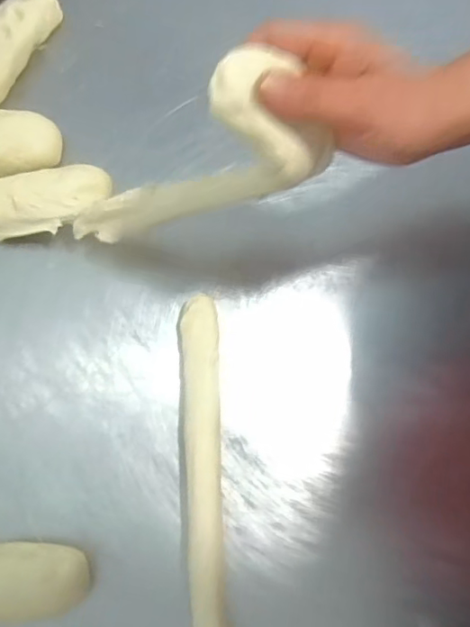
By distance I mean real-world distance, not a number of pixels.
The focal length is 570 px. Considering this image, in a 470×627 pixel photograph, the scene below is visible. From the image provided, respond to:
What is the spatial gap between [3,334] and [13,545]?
160 mm

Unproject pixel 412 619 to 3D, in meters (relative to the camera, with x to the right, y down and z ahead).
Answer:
(0.124, 0.216, 0.429)

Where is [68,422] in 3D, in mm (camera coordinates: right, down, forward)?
(-131, 83, 439)

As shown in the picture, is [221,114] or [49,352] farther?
[49,352]

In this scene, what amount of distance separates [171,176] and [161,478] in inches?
10.22

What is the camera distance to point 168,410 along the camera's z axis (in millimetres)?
451

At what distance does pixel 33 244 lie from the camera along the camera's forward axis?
47.2cm

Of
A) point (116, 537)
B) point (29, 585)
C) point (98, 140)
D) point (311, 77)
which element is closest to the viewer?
point (311, 77)

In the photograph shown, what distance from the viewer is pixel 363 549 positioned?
43.9cm

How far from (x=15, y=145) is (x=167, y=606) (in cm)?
38.6

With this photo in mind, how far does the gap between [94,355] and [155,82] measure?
27.8 cm

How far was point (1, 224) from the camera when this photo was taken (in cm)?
45.4

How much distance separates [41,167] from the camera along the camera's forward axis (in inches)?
19.02

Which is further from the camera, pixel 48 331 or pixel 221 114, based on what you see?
pixel 48 331

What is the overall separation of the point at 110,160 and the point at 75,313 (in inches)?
5.81

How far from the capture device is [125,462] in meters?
0.437

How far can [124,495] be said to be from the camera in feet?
1.418

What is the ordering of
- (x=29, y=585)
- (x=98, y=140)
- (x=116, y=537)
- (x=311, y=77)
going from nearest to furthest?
(x=311, y=77)
(x=29, y=585)
(x=116, y=537)
(x=98, y=140)

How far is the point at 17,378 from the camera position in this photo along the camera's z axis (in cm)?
44.8

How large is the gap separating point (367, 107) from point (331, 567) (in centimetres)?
32.1

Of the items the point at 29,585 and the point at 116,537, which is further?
the point at 116,537

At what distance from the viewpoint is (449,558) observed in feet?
1.444

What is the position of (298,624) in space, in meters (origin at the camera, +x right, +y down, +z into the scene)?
(0.042, 0.219, 0.422)
